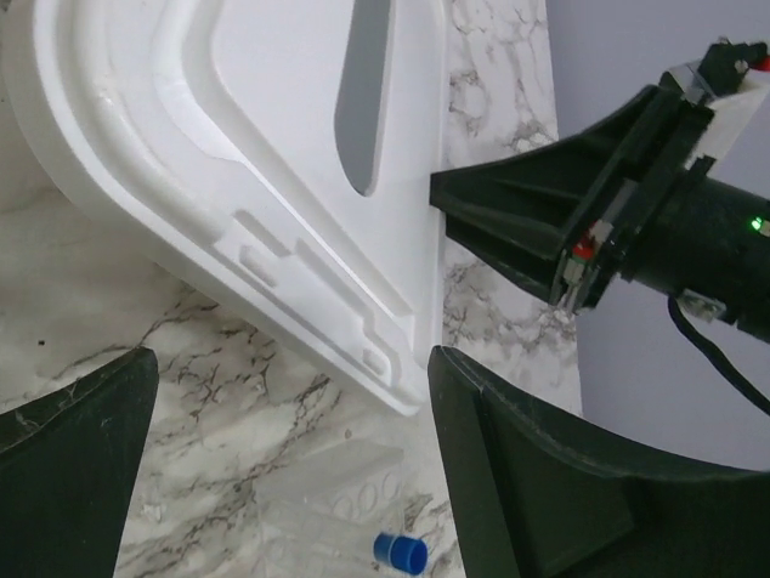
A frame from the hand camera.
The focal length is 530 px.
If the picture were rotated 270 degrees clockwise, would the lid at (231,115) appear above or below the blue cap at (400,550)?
below

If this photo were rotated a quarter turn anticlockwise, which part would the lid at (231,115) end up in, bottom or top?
bottom

